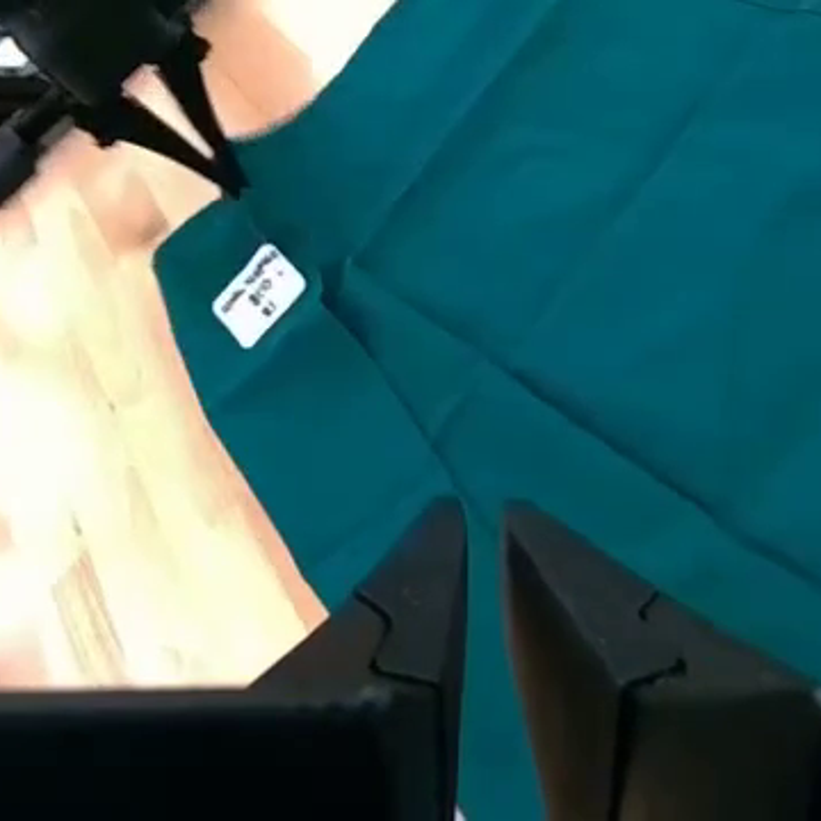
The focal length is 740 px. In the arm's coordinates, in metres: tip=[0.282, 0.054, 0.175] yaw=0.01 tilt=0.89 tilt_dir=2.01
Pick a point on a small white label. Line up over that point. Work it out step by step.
Small white label: pixel (263, 293)
Spot straight below the gripper: (689, 653)
Error right in the picture ≈ -0.199 m
Error up in the picture ≈ 0.201 m
Picture right, in the arm's axes = (cos(yaw), sin(yaw)) = (cos(0.01), sin(0.01)) = (1.000, 0.010)
Picture up, in the arm's axes = (-sin(yaw), cos(yaw)) = (-0.010, 1.000)
Move = error right × picture right + error up × picture up = -0.199 × (1.000, 0.010) + 0.201 × (-0.010, 1.000) = (-0.201, 0.199) m
New position = tip + move = (0.282, 0.054) + (-0.201, 0.199) = (0.081, 0.253) m
Distance to move = √((-0.201)² + 0.199²) = 0.283 m
Lined up to begin with (within 0.02 m)? 0.283 ≥ 0.02, so no
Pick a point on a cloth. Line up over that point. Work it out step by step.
Cloth: pixel (719, 242)
Spot straight below the gripper: (689, 653)
Error right in the picture ≈ 0.037 m
Error up in the picture ≈ 0.163 m
Picture right, in the arm's axes = (cos(yaw), sin(yaw)) = (cos(0.01), sin(0.01)) = (1.000, 0.010)
Picture up, in the arm's axes = (-sin(yaw), cos(yaw)) = (-0.010, 1.000)
Move = error right × picture right + error up × picture up = 0.037 × (1.000, 0.010) + 0.163 × (-0.010, 1.000) = (0.035, 0.163) m
New position = tip + move = (0.282, 0.054) + (0.035, 0.163) = (0.317, 0.217) m
Distance to move = √(0.035² + 0.163²) = 0.167 m
Lined up to begin with (within 0.02 m)? 0.167 ≥ 0.02, so no
